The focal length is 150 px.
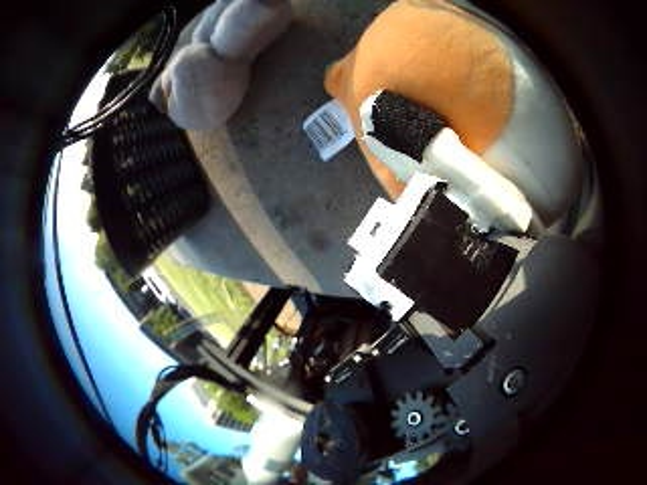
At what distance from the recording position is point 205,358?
0.273 m

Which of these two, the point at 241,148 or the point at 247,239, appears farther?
the point at 247,239

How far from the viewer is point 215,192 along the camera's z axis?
0.178 meters

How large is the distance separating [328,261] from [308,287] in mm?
76

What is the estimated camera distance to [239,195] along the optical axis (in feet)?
0.543

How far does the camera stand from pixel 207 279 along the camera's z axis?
6.883 feet

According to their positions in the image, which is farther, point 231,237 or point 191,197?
point 231,237

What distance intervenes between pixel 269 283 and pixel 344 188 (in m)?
0.223

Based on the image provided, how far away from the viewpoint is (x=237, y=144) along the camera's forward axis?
0.128 m

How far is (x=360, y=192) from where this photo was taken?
0.399ft

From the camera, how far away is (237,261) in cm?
26.3

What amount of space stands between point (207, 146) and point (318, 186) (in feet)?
0.493

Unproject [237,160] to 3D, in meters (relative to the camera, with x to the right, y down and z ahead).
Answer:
(-0.090, -0.083, 0.139)

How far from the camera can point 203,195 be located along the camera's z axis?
0.169m

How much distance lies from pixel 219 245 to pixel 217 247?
0.046 feet

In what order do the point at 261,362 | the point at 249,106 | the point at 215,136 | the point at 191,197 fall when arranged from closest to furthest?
the point at 249,106, the point at 215,136, the point at 191,197, the point at 261,362

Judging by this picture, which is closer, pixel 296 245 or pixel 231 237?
pixel 296 245

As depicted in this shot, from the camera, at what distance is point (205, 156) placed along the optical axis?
0.485 ft

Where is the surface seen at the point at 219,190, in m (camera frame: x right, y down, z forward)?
(-0.135, -0.063, 0.173)

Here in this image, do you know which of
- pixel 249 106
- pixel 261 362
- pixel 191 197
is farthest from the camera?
pixel 261 362

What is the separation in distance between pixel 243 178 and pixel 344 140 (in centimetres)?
11.4

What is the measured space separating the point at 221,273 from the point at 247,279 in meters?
0.106

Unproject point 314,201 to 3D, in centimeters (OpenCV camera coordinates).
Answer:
(-0.7, -3.5, 14.0)
